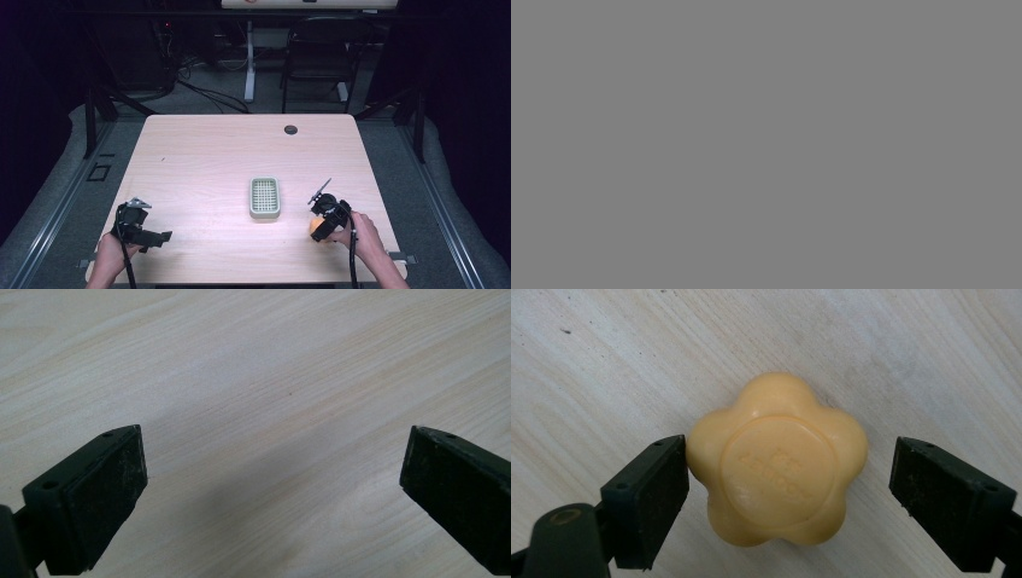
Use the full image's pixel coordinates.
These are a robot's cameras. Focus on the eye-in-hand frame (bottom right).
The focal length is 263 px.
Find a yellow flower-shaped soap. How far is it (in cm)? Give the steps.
Location: (776, 466)
Edge pixels: (687, 461), (865, 457)
Apparent size = √((865 - 687)² + (461 - 457)²) = 178 px
True size ≈ 5.4 cm
Distance from the camera = focal length · true size / apparent size = 263 · 5.4 / 178 = 8.0 cm
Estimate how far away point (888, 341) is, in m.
0.12
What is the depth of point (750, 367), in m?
0.12
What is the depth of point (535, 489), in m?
0.12
